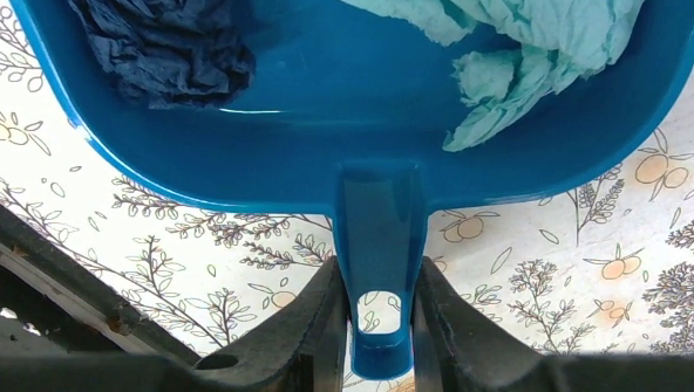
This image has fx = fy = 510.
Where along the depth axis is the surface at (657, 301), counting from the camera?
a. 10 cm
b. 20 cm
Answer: b
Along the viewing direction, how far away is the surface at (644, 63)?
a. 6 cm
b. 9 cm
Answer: b
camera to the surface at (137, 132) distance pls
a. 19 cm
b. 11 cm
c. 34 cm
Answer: b
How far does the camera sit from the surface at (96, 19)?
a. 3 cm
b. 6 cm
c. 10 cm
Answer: c
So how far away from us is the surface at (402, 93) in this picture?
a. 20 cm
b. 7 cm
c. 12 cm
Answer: c
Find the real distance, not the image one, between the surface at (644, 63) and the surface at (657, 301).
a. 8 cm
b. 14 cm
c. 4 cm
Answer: b
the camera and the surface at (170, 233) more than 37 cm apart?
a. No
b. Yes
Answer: a
